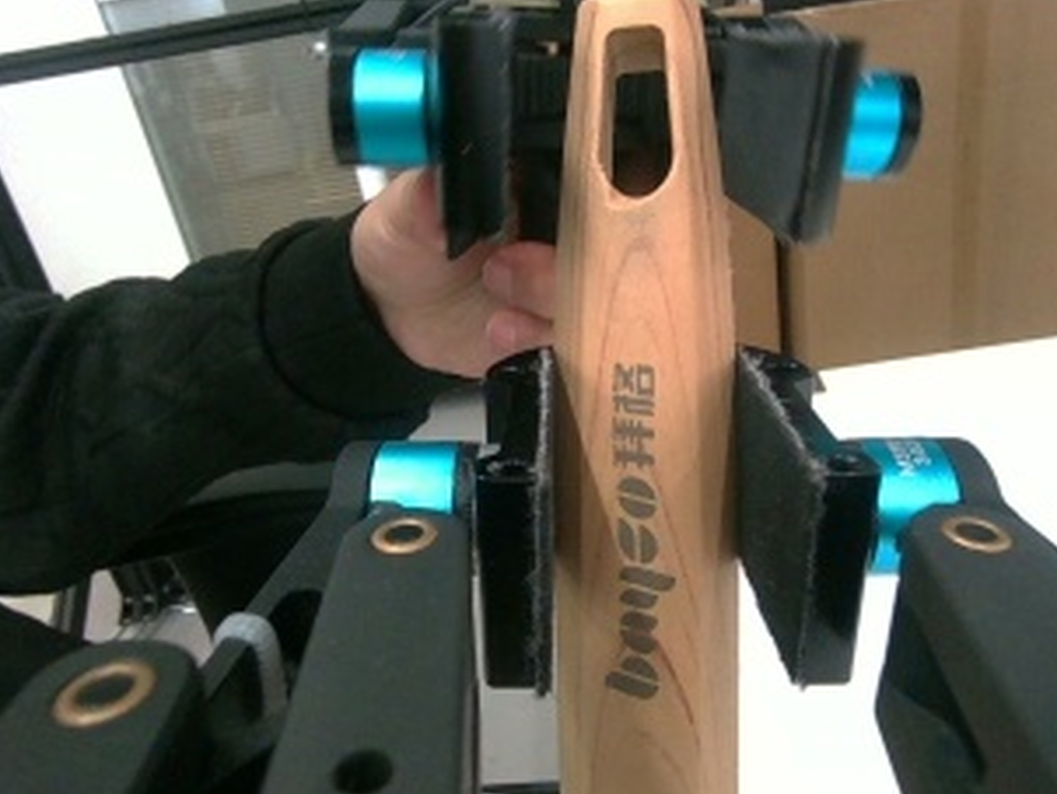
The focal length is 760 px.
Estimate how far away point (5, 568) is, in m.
0.34
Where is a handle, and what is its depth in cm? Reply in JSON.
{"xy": [649, 571], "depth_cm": 9.7}
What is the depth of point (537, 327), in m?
0.23
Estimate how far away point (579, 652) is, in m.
0.10
